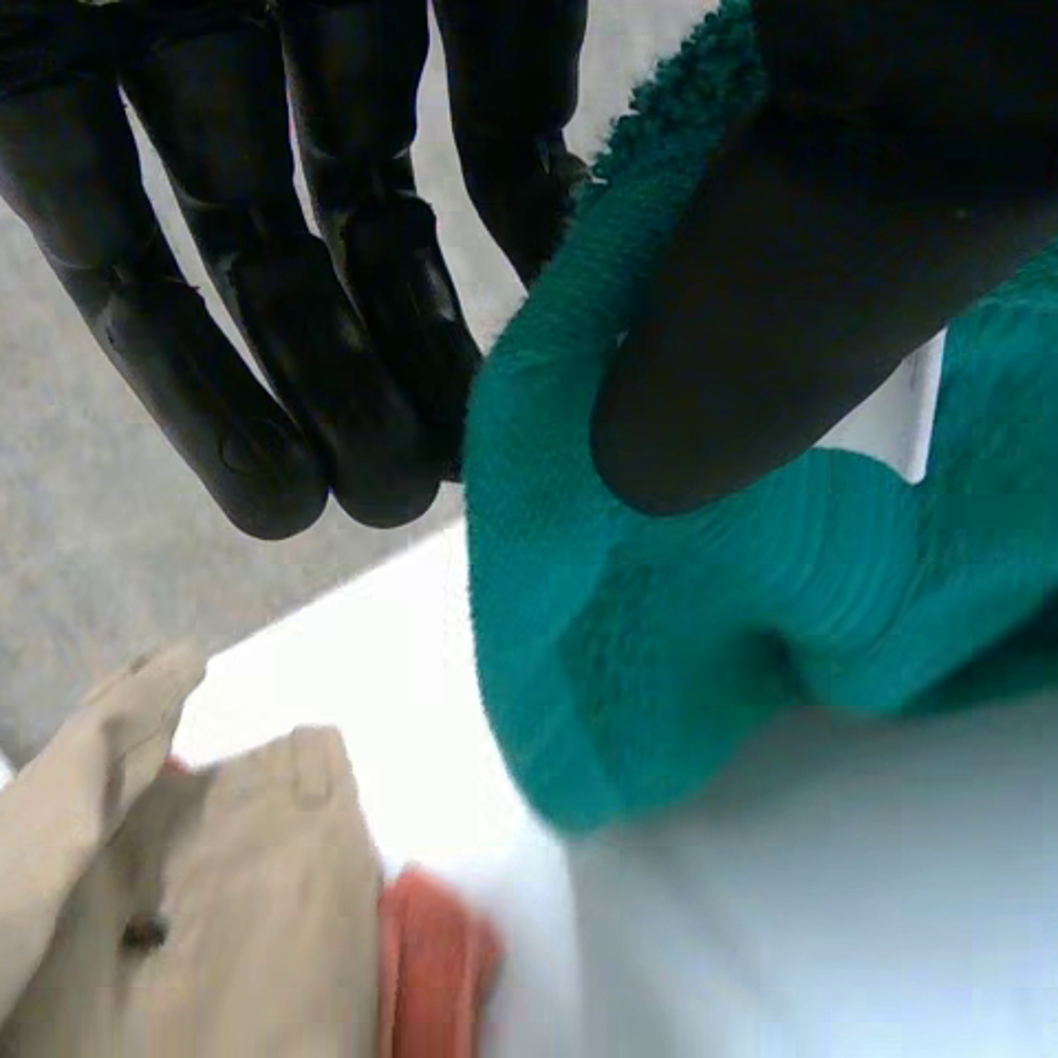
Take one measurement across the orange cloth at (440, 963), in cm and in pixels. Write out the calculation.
Physical span ≈ 4.0 cm
Edges: (382, 963), (499, 963)
Span in the image = 499 - 382 = 117 px
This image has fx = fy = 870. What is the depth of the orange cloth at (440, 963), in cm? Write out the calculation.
Depth = focal length * physical span / span in the image = 870 * 4.0 / 117 = 29.7 cm
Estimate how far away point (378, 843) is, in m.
0.39
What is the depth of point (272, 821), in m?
0.38
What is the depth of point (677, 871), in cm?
30.5
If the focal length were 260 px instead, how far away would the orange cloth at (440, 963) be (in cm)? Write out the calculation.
Depth = focal length * physical span / span in the image = 260 * 4.0 / 117 = 8.9 cm
